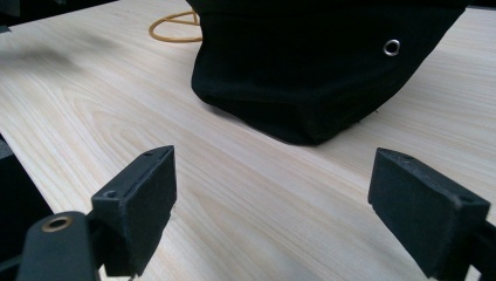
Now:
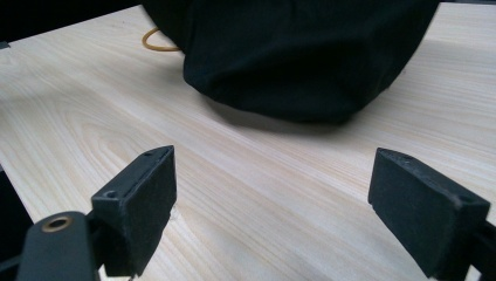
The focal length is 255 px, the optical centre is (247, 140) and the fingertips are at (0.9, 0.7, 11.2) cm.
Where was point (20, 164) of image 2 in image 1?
[32, 150]
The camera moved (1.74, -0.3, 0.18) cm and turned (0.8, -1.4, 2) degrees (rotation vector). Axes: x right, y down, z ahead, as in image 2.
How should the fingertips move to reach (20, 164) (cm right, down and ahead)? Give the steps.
Same point in image 1: (32, 150)
Lens distortion: small
Corrected for the turn = (32, 150) rotated by (-0.8, 1.4, -2) degrees = (43, 161)
Parallax in x = 43 − 20 = 23 px
Pixels from centre = 43 − 247 = -204 px
Depth = (focal length × move right − pixels from centre × move ahead) ÷ parallax = (255 × 1.74 − (-204) × 0.18) ÷ 23 = (443.7 − (-36.72)) ÷ 23 = 480.42 ÷ 23 = 20.9 cm
Right of the camera ≈ -18.8 cm
Down from the camera ≈ 2.0 cm
From the fingertips = (right, down, depth) − fingertips = (-18.8, 2.0, 20.9) − (0.9, 0.7, 11.2) = (-19.7, 1.3, 9.7) cm
Between the fingers? no
